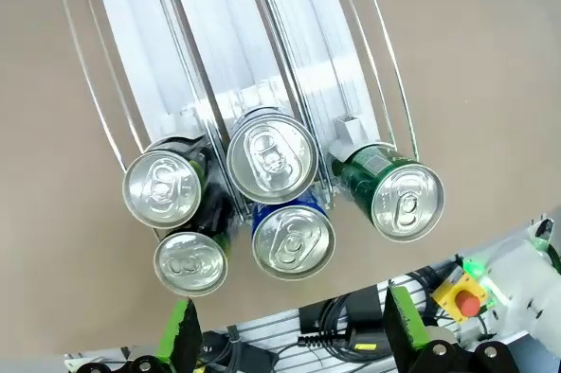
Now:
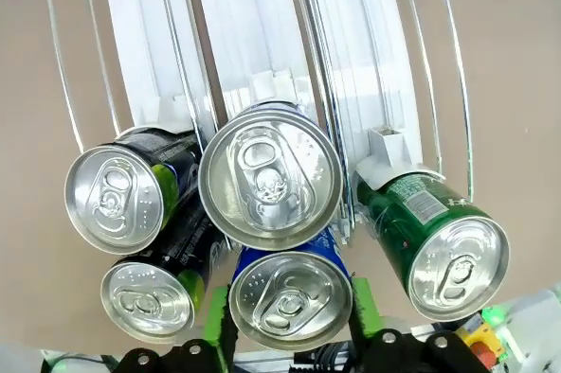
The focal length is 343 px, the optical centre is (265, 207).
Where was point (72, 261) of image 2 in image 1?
[102, 262]
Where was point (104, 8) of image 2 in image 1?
[111, 46]
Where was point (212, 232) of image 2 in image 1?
[227, 210]
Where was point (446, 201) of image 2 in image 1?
[391, 158]
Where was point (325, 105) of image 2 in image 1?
[299, 105]
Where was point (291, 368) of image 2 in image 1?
[299, 338]
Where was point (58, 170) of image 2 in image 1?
[84, 185]
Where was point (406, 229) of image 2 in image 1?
[366, 182]
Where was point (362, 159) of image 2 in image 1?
[332, 142]
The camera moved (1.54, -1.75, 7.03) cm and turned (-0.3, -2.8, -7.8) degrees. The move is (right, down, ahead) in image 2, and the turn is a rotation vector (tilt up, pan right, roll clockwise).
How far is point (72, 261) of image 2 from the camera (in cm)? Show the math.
Same point in image 1: (102, 262)
Lens distortion: too large to triangulate
Depth by eye ~ 30.7 cm
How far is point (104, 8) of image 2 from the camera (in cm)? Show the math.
Same point in image 1: (111, 46)
Lens distortion: too large to triangulate
Depth by eye ~ 22.3 cm
